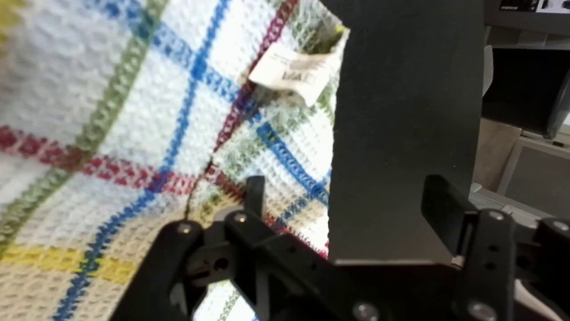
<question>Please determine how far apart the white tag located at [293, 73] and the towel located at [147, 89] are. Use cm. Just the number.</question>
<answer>6.2</answer>
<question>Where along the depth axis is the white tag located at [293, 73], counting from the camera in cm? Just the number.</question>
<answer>14.1</answer>
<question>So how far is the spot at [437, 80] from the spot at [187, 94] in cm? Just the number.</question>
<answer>21.0</answer>
